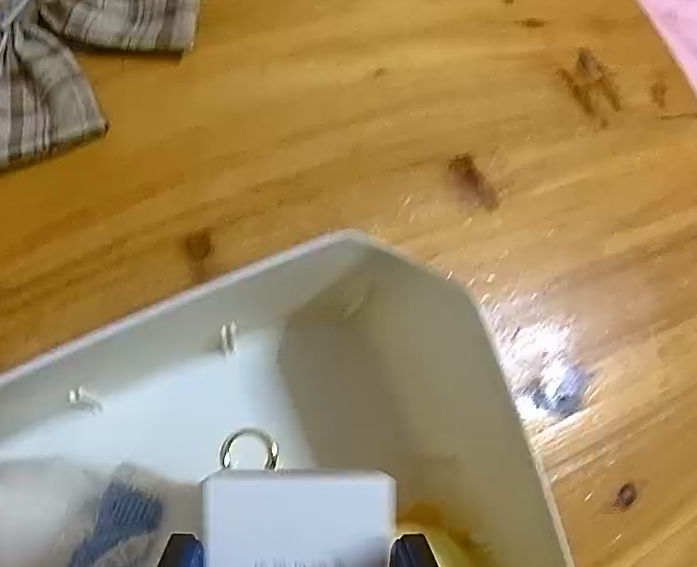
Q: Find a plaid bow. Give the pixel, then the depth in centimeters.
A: <40, 45>, 24.9 cm
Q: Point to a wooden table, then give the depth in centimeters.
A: <384, 63>, 30.9 cm
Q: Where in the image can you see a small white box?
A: <298, 547>
